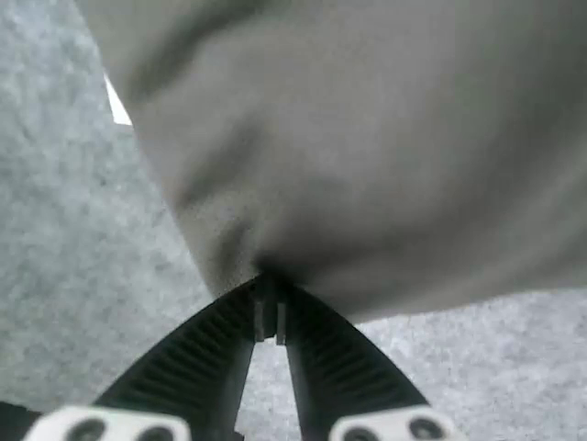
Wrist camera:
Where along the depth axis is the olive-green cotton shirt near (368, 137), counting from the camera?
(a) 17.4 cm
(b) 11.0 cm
b
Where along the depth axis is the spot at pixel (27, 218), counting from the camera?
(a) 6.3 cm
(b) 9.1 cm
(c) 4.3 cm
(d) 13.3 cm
d
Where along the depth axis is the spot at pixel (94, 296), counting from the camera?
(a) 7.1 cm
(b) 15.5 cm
b
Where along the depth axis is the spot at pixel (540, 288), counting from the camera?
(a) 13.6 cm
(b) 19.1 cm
a
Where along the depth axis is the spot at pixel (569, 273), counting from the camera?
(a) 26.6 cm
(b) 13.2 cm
b
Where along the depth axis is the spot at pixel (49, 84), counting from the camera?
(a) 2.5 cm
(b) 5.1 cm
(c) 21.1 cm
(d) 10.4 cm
d
